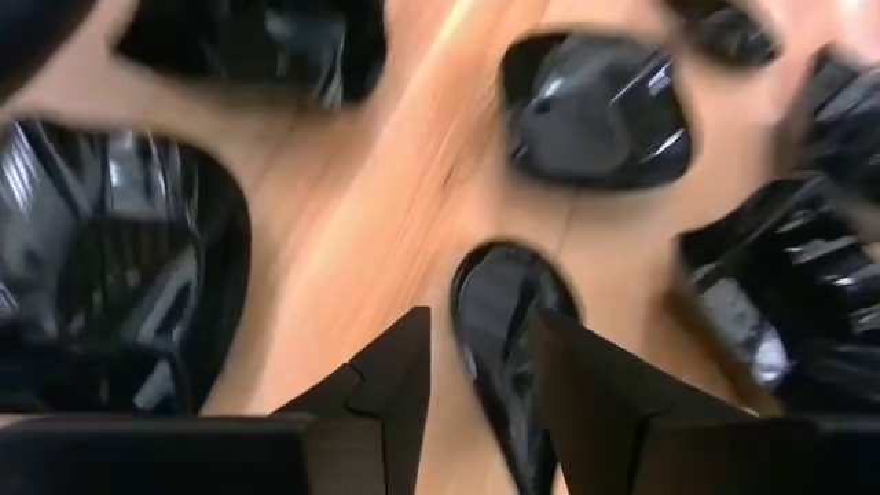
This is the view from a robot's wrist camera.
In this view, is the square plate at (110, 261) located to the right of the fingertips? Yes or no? no
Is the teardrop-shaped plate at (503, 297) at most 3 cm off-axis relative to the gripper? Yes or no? yes
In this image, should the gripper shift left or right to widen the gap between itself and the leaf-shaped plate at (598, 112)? left
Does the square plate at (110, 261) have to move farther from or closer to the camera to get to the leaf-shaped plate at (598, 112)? farther
